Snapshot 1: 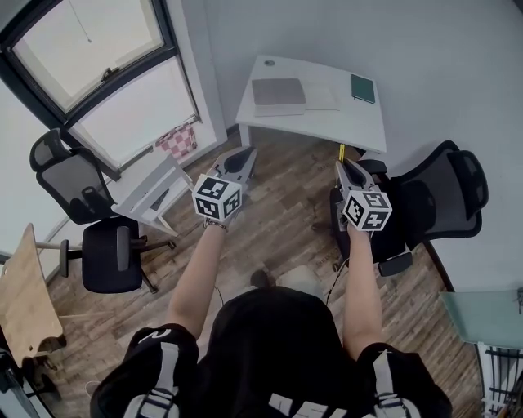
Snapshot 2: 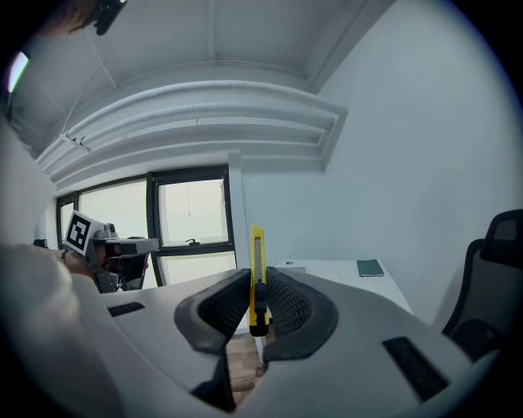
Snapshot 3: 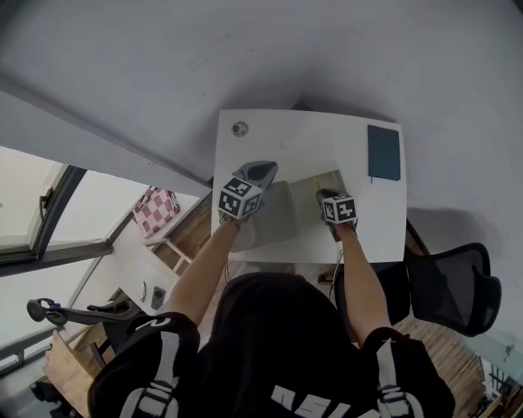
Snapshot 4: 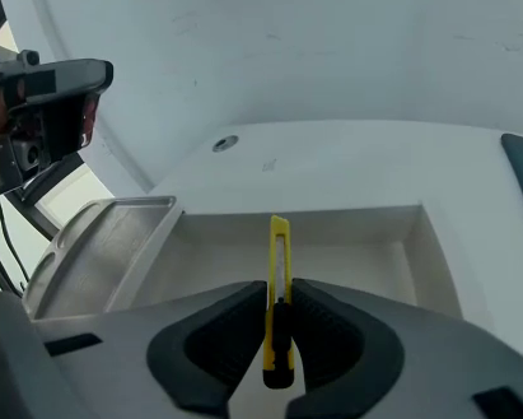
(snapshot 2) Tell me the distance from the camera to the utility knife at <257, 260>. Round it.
Around 11 centimetres.
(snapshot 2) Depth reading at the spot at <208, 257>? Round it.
Around 124 centimetres.
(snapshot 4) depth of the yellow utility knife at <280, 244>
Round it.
Around 12 centimetres.
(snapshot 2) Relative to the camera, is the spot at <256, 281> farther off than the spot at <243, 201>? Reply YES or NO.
NO.
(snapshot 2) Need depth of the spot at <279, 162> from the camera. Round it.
Around 120 centimetres.
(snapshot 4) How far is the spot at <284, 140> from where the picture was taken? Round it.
Around 35 centimetres.
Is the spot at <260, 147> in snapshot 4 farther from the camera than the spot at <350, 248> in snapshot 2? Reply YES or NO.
NO.
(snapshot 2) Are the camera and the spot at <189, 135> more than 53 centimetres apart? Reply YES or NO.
YES.
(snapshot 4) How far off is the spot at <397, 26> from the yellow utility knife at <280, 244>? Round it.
Around 69 centimetres.
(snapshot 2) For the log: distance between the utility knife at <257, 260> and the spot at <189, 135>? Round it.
Around 135 centimetres.
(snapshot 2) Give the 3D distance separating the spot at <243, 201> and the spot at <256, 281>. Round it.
Around 96 centimetres.
